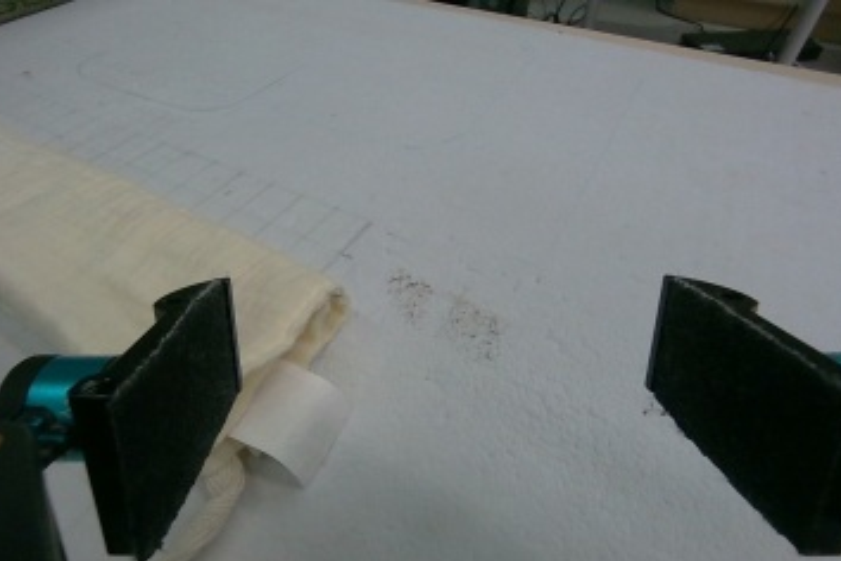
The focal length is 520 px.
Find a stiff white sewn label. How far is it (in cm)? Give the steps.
Position in the image: (293, 421)
Edges: (271, 455), (322, 378)
Span in the image = sqrt((322 - 271)**2 + (455 - 378)**2) = 92 px
Actual span ~ 3.0 cm
Depth = focal length * actual span / span in the image = 520 * 3.0 / 92 = 17.0 cm
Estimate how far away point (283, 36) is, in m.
0.39
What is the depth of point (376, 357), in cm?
18.0
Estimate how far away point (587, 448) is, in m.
0.15
